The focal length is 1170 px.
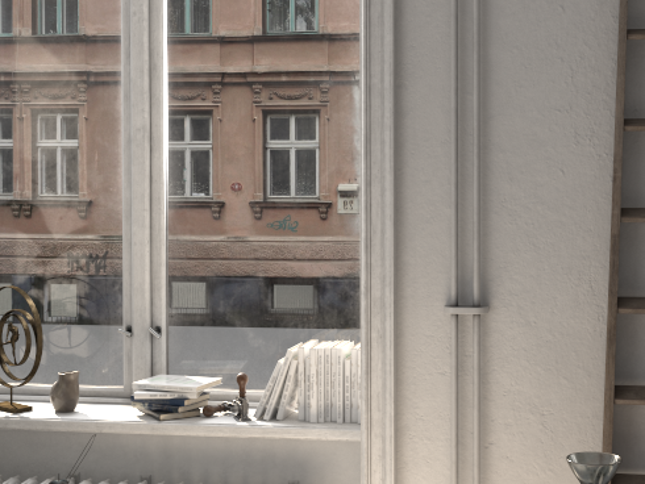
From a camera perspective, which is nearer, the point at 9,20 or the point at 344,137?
the point at 344,137

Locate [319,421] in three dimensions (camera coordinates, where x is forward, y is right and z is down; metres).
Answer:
(3.84, -0.01, 0.58)

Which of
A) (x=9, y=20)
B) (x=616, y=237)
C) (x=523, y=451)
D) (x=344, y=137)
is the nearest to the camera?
(x=616, y=237)

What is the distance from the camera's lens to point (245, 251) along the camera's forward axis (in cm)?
412

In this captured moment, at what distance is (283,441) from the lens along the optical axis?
3.88 m

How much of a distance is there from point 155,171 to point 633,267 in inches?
68.6

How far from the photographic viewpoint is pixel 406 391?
137 inches

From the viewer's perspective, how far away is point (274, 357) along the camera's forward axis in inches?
162

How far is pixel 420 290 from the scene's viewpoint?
11.4 ft

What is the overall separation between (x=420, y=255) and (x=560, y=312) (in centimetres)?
44

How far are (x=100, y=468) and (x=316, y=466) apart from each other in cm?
74

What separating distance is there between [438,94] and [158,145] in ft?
3.88

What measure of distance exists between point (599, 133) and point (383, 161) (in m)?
0.64

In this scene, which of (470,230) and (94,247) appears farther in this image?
(94,247)

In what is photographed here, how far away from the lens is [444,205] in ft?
11.2

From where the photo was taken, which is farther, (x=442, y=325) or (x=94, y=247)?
(x=94, y=247)

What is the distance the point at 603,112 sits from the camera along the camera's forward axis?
3294mm

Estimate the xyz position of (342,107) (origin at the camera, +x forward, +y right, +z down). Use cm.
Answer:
(401, 7, -46)

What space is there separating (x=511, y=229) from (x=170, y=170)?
136 centimetres

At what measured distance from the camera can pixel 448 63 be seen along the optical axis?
3399 mm

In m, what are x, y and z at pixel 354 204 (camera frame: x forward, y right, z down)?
(4.02, 0.11, -0.13)

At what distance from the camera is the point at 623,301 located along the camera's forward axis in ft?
10.7

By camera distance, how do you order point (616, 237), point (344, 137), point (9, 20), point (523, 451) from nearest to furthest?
point (616, 237) < point (523, 451) < point (344, 137) < point (9, 20)
